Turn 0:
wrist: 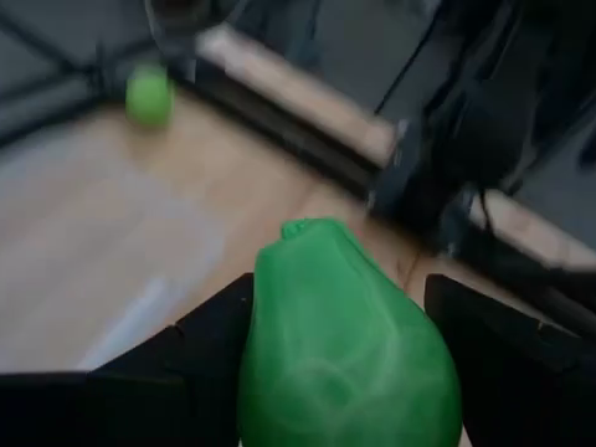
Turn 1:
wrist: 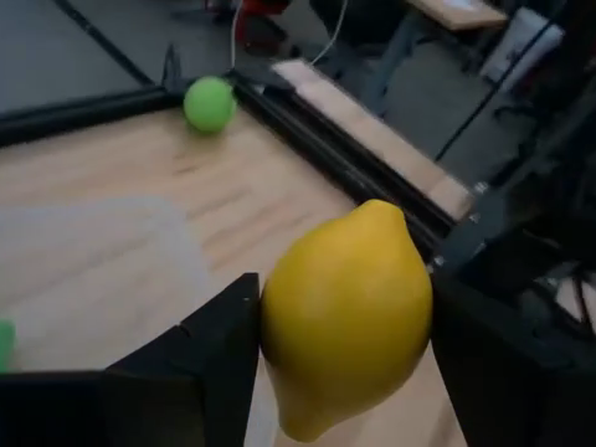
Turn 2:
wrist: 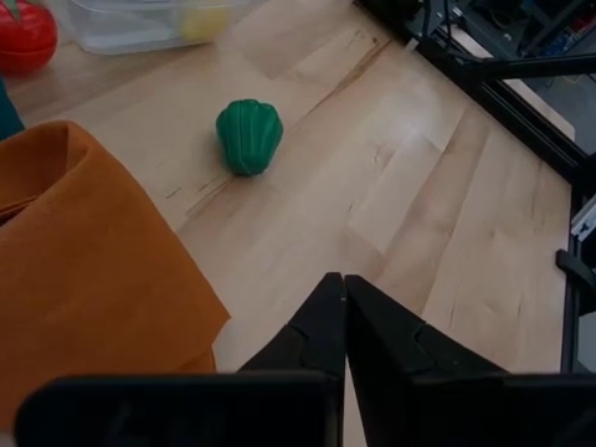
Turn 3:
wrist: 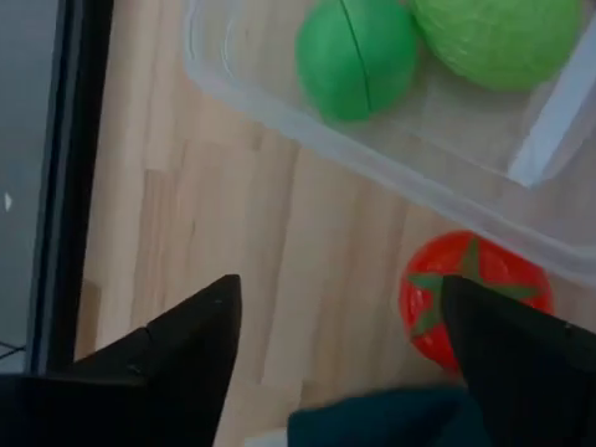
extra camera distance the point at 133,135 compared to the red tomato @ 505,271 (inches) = 4.3
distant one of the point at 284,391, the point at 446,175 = point at 284,391
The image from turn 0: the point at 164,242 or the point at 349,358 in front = point at 349,358
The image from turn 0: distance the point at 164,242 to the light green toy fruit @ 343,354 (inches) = 12.9
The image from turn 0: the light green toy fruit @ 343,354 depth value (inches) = 2.8
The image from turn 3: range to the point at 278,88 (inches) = 7.9
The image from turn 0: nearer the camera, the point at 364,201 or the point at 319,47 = point at 364,201
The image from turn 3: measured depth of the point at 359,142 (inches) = 7.3
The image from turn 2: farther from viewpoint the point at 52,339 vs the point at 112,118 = point at 112,118
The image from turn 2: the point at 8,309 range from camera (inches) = 5.8
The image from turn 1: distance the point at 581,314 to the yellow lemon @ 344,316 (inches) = 16.2
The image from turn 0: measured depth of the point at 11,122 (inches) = 15.5
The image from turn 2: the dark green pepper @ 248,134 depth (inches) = 11.5
